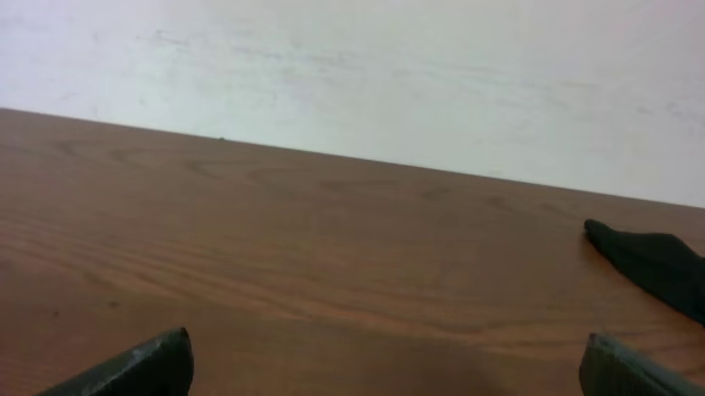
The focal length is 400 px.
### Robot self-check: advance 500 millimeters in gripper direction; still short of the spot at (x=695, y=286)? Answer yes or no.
no

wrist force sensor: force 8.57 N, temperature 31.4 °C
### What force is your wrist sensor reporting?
The wrist sensor is reporting a force of 8.57 N.

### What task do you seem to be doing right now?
The task isn't clear from this view, but it may involve the dark, cloth-like item at the right.

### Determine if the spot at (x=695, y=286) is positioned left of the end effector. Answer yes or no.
no

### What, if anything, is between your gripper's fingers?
Nothing is visible between the fingers.

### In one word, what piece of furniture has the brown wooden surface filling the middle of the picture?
Table

